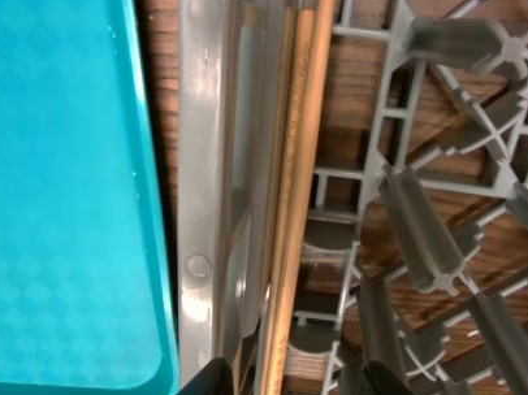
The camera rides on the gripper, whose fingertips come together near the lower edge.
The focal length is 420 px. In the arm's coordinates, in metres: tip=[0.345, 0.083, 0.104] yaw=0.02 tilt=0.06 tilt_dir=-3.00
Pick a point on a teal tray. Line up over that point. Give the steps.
Teal tray: pixel (27, 318)
Spot straight below the gripper: (306, 229)
Offset right in the image ≈ -0.156 m
Offset up in the image ≈ -0.074 m
Image right, in the arm's axes = (cos(yaw), sin(yaw)) = (cos(0.02), sin(0.02)) = (1.000, 0.020)
Image up, in the arm's axes = (-sin(yaw), cos(yaw)) = (-0.020, 1.000)
Move = offset right · image right + offset up · image up = -0.156 · (1.000, 0.020) + (-0.074) · (-0.020, 1.000) = (-0.155, -0.077) m
Goal = tip + move = (0.345, 0.083) + (-0.155, -0.077) = (0.190, 0.006) m
Distance to move = √((-0.155)² + (-0.077)²) = 0.173 m
Lined up before the move (within 0.02 m)? 0.173 ≥ 0.02, so no
